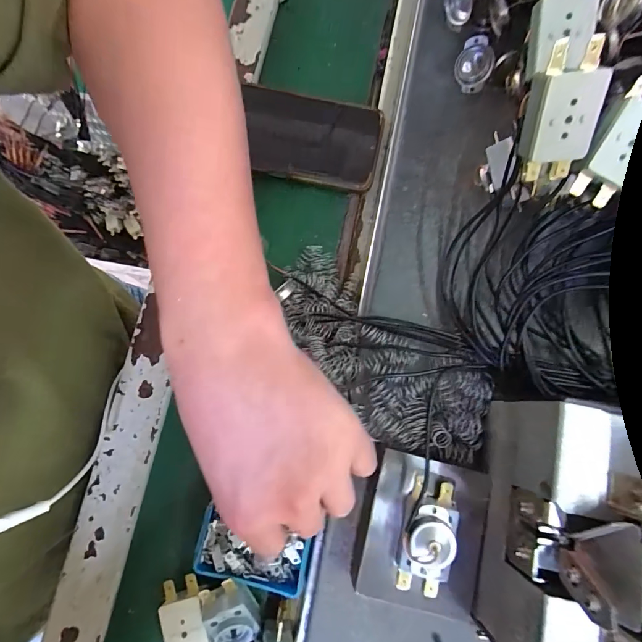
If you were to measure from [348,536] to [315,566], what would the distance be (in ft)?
0.09

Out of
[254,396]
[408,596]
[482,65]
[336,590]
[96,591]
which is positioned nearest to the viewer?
[254,396]

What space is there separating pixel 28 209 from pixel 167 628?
280 mm

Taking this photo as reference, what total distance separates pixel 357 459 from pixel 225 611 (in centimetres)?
13.4

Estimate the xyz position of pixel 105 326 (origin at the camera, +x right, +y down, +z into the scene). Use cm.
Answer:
(-17.8, 0.4, 31.5)

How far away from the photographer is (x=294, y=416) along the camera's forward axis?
17.1cm

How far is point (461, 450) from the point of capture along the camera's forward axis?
24.1cm

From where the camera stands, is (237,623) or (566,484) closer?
(566,484)

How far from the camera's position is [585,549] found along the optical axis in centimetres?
16.7

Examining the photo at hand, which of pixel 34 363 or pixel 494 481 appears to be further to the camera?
pixel 34 363

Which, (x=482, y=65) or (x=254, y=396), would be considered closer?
(x=254, y=396)

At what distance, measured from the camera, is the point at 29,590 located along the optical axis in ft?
0.89

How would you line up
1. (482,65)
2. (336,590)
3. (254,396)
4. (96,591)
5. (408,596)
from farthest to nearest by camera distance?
(482,65) > (96,591) > (336,590) > (408,596) > (254,396)

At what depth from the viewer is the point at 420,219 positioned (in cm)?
28.5

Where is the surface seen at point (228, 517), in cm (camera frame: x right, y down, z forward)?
(-4.2, 8.9, 17.3)

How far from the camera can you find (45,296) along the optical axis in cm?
26.4

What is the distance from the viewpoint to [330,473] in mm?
183

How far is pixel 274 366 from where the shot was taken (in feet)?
0.57

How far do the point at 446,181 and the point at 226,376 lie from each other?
0.23m

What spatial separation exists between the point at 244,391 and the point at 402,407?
0.401 ft

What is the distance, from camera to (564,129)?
18.6cm

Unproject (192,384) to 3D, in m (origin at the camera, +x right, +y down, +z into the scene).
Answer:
(-0.055, 0.027, 0.164)

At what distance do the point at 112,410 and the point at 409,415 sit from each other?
214 millimetres
